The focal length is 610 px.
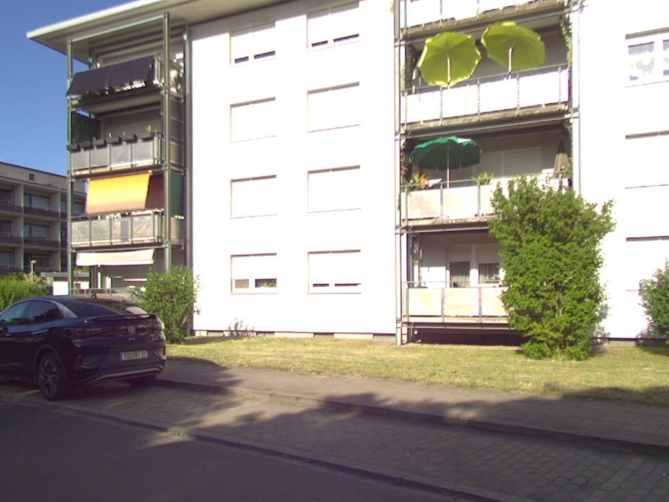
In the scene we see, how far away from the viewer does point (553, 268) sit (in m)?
12.7

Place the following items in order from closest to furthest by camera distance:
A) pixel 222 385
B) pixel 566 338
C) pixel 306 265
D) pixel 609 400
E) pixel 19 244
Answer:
1. pixel 609 400
2. pixel 222 385
3. pixel 566 338
4. pixel 306 265
5. pixel 19 244

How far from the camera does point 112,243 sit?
2242 centimetres

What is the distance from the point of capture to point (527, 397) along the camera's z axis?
7.95 metres

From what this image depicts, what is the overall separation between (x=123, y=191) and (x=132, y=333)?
1456cm

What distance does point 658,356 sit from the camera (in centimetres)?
1418

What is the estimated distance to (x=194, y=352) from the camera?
47.7 feet

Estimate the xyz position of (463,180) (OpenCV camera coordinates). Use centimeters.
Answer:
(409, -217, 1973)

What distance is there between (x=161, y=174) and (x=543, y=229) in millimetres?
14828

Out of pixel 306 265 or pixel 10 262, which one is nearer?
pixel 306 265

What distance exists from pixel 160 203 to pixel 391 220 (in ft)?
33.1

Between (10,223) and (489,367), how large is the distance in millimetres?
54392

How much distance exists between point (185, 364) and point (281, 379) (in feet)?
10.3

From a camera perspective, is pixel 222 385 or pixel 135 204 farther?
pixel 135 204

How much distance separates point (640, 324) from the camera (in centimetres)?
1693

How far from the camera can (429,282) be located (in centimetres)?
1969

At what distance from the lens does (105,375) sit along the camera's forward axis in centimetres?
881

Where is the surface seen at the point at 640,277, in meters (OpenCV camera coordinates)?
(8.43, 0.74, 17.21)

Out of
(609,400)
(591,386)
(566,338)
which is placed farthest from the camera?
(566,338)

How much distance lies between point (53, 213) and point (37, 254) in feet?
14.1

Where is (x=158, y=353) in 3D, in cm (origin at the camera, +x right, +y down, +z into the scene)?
(-289, 162, 970)

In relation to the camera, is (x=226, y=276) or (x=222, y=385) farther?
(x=226, y=276)

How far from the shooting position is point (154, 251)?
919 inches
